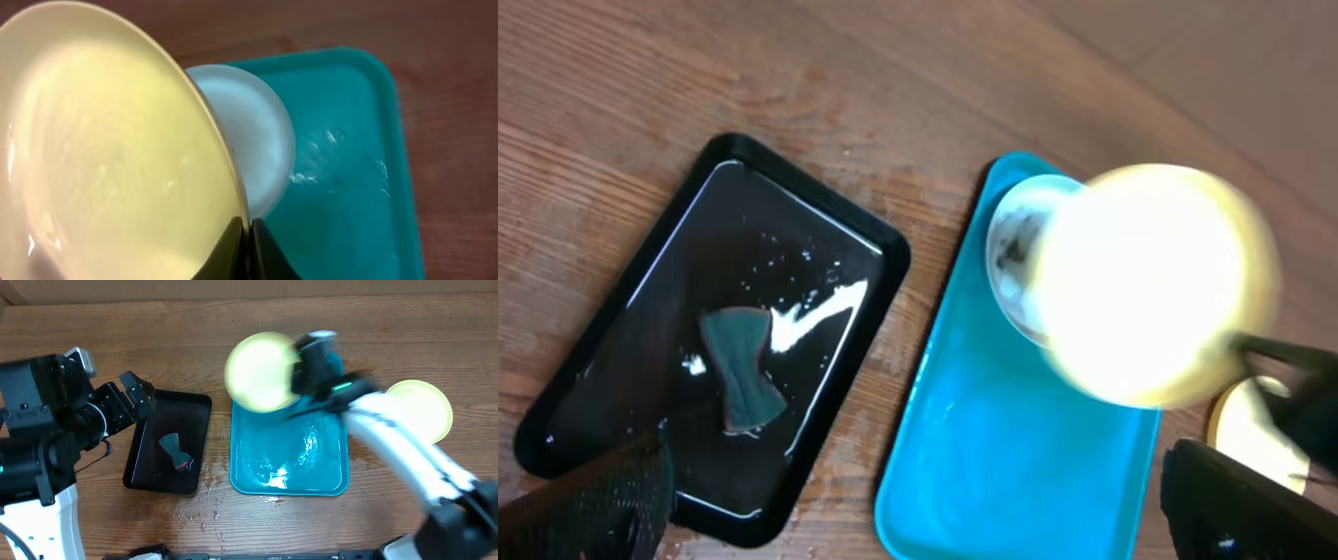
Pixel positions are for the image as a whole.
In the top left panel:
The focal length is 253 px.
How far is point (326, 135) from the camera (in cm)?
25.9
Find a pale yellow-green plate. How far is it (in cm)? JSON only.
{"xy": [116, 155], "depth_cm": 12.8}
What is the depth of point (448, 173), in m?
0.232
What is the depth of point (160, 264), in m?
0.126
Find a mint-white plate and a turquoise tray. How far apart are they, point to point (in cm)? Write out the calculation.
Mint-white plate: pixel (261, 133), depth ≈ 26.8 cm
Turquoise tray: pixel (351, 155), depth ≈ 25.0 cm
Offset in the image plane ≈ 9.2 cm
Depth offset = 26.8 − 25.0 = 1.8 cm
Distance = √(offset in the image plane² + depth offset²) = √(9.2² + 1.8²) = 9.4 cm
